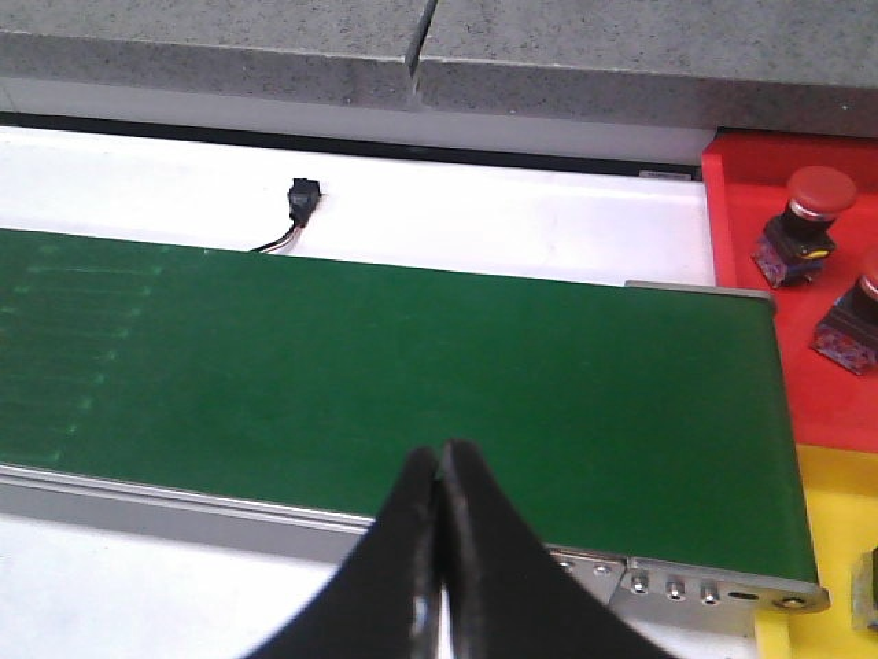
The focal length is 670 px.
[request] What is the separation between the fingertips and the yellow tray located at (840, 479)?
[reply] Around 324 millimetres, I'd say.
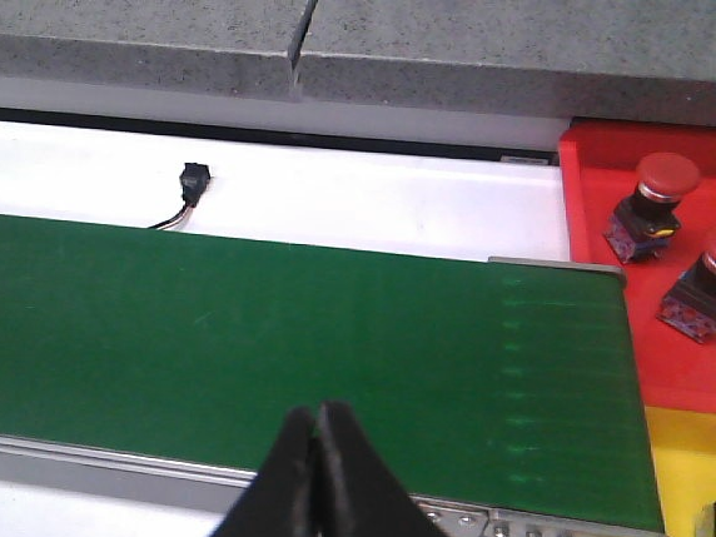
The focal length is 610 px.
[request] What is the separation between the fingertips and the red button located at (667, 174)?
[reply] Around 372 millimetres, I'd say.
